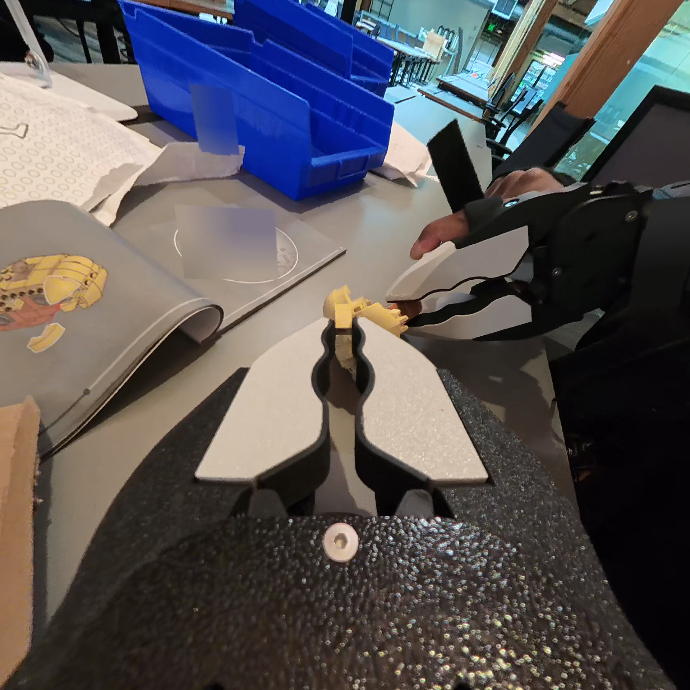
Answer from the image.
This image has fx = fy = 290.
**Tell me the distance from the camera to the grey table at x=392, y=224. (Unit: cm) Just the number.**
41.1

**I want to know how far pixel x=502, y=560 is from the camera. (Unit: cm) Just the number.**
4.7

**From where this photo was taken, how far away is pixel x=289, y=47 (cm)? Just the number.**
57.5

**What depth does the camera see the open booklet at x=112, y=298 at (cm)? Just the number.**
16.0

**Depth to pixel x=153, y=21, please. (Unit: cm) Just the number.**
31.9

